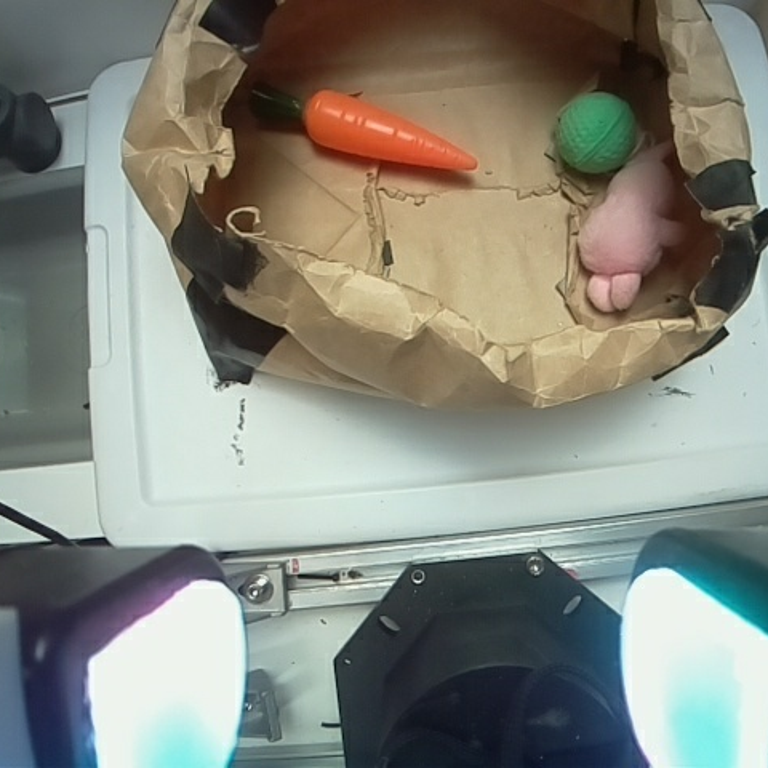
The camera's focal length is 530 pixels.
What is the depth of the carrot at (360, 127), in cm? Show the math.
Actual span ≈ 12.9 cm
Edge pixels: (250, 100), (471, 155)
Apparent span = √((471 − 250)² + (155 − 100)²) = 228 px
Depth = focal length × actual span / apparent span = 530 × 12.9 / 228 = 30.0 cm
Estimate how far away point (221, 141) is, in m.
0.21
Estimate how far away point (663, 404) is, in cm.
29.1
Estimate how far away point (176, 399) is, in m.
0.29
